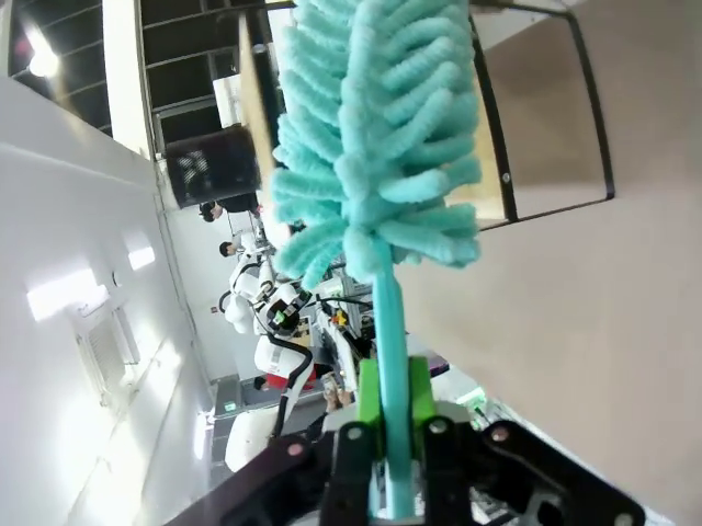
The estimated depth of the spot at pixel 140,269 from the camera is 4.2m.
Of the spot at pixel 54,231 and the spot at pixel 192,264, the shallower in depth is the spot at pixel 54,231.
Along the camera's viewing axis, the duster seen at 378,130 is 0.1m out.
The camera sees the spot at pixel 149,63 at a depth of 5.1m.
